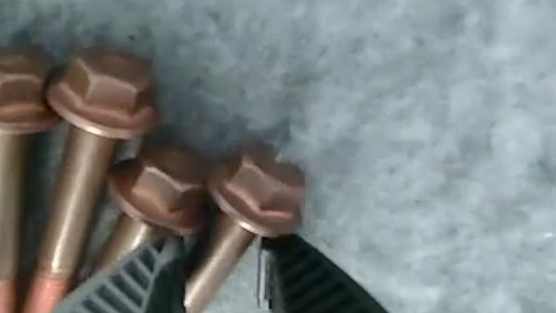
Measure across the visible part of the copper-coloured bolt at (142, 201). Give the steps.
Actual span ~ 1.6 cm
Endpoints: (126, 161), (156, 236)
Span in the image = sqrt((156 - 126)**2 + (236 - 161)**2) = 81 px
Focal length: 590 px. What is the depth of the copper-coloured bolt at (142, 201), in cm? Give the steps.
Distance from the camera = focal length * actual span / span in the image = 590 * 1.6 / 81 = 11.7 cm
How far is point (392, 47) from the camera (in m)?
0.11
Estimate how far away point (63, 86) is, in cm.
10.8
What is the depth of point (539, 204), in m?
0.12
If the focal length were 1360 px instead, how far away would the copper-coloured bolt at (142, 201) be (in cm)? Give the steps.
Distance from the camera = focal length * actual span / span in the image = 1360 * 1.6 / 81 = 26.9 cm
